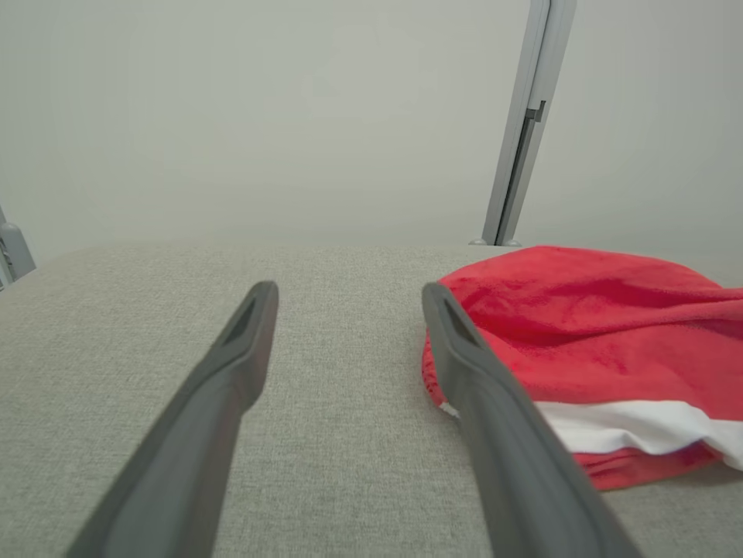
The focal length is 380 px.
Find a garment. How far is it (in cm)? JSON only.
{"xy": [676, 370], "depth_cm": 20.7}
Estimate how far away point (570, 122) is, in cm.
64.9
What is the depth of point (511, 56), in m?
0.603
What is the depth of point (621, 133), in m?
0.655
